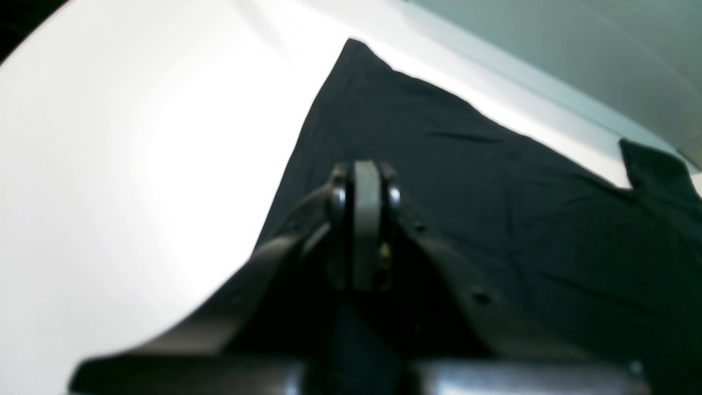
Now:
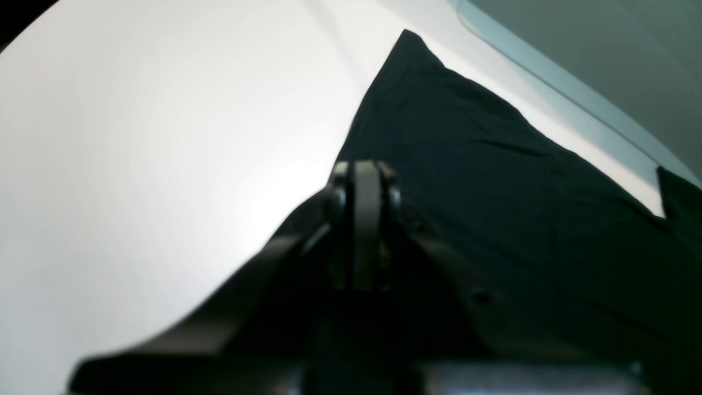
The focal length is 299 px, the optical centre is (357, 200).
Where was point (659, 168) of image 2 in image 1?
[622, 140]
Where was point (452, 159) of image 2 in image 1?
[402, 154]
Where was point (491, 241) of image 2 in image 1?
[446, 228]
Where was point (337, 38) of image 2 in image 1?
[283, 53]
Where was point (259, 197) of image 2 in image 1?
[208, 211]
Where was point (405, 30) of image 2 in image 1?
[349, 39]
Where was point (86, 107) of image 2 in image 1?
[36, 144]
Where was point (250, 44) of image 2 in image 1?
[195, 67]
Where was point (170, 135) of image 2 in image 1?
[119, 162]
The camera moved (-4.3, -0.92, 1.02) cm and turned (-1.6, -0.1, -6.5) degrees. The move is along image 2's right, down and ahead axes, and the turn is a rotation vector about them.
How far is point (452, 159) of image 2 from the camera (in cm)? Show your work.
In image 1: (402, 154)
Lens distortion: small
Corrected for the turn = (402, 154) rotated by (1.6, 0.1, 6.5) degrees = (408, 151)
Parallax in x = 408 - 452 = -44 px
Pixels from centre = 408 - 357 = 51 px
Depth = (focal length · move right - pixels from centre · move ahead) / parallax = (299 · (-4.3) - 51 · 1.02) / (-44) = (-1285.7 - 52.02) / (-44) = -1337.72 / (-44) = 30.4 cm
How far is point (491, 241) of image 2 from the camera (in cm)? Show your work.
In image 1: (446, 228)
Lens distortion: small
Corrected for the turn = (446, 228) rotated by (1.6, 0.1, 6.5) degrees = (443, 230)
Parallax in x = 443 - 491 = -48 px
Pixels from centre = 443 - 357 = 86 px
Depth = (focal length · move right - pixels from centre · move ahead) / parallax = (299 · (-4.3) - 86 · 1.02) / (-48) = (-1285.7 - 87.72) / (-48) = -1373.42 / (-48) = 28.6 cm
